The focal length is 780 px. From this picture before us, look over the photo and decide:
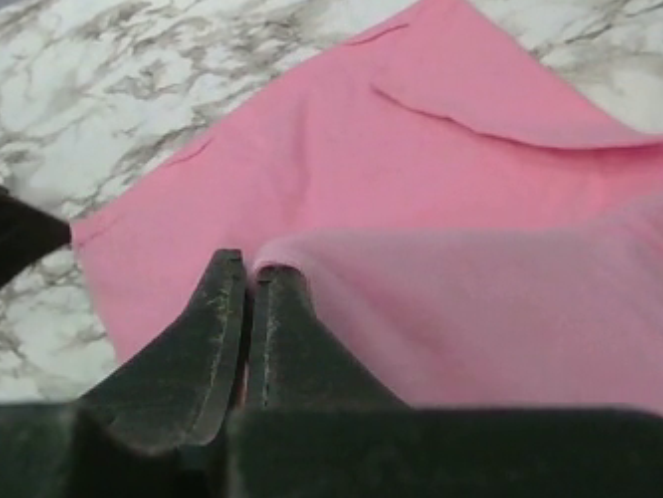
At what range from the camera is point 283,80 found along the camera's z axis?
623mm

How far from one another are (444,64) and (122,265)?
29.6cm

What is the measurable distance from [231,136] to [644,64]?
30.8cm

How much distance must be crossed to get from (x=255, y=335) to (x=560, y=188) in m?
0.421

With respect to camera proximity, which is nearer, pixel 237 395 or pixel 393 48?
pixel 237 395

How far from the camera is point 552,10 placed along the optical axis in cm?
54.1

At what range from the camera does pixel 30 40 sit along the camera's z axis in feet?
2.638

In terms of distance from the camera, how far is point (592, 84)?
0.508 metres

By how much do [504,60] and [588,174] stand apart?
0.354 ft

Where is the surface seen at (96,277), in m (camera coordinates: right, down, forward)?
(-0.191, 0.023, 0.632)

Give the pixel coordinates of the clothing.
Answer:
(484, 283)

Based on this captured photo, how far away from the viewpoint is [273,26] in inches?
25.76

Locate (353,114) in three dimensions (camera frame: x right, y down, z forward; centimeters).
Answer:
(1.6, -10.1, 58.0)

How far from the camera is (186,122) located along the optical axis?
2.150 ft

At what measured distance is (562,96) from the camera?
51.3 centimetres

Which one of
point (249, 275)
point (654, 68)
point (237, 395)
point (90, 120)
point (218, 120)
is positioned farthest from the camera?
point (90, 120)

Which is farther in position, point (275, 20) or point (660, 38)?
point (275, 20)

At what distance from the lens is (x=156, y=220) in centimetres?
62.5
